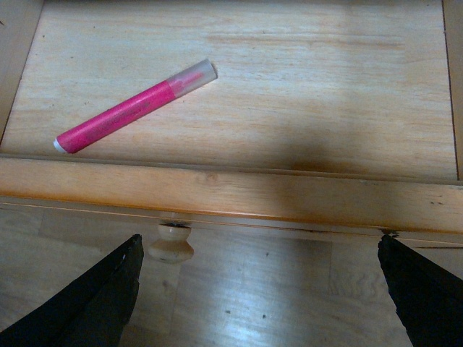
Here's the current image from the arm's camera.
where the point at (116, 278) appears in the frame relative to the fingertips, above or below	below
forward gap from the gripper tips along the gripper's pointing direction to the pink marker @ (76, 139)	11.3cm
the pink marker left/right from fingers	left: 11.9cm
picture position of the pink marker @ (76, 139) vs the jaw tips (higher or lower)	higher
